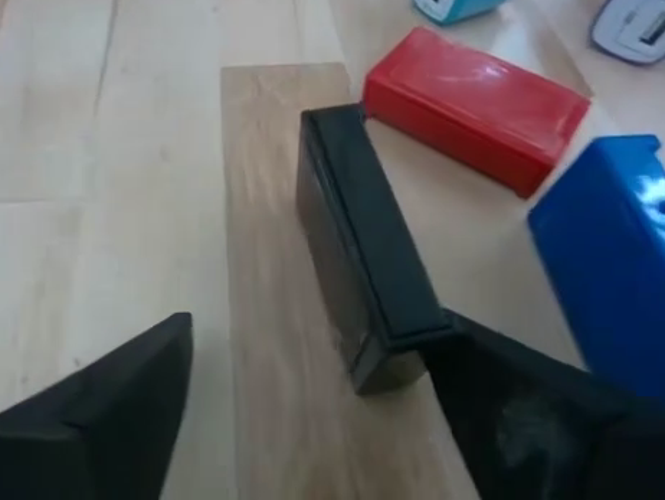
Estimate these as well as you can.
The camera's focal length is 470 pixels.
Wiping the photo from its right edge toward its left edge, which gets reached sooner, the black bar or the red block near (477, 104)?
the red block
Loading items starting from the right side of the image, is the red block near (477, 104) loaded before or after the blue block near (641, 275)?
after
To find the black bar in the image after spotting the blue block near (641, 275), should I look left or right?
left
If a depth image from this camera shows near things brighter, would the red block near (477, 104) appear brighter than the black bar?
no
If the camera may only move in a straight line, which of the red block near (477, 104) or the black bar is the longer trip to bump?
the red block
